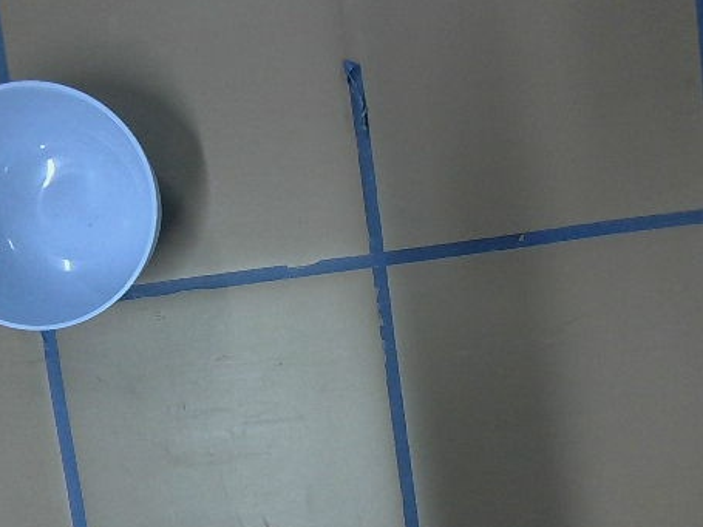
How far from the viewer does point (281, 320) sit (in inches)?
20.25

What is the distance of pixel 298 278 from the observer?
0.511 meters

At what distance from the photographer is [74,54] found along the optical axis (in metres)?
0.499

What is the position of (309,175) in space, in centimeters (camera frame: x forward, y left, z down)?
(50.3, 2.9, -6.0)

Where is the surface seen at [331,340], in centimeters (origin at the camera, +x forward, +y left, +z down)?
(51.5, 1.4, 5.5)

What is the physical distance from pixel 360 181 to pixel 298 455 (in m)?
0.203

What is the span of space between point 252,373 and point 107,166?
0.572 feet

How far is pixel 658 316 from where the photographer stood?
50.5cm

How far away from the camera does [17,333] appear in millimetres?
521

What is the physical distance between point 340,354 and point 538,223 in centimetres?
16.7

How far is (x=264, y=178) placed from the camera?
50.4 centimetres

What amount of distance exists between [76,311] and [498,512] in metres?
0.331

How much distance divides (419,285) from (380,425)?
10.7 centimetres

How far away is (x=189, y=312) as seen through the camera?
0.516 meters

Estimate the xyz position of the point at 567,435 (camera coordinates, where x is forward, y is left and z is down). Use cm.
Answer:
(51.8, -15.8, 12.5)

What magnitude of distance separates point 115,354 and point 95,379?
0.079 feet

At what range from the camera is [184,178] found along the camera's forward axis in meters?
0.506

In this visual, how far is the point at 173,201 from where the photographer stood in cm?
50.8
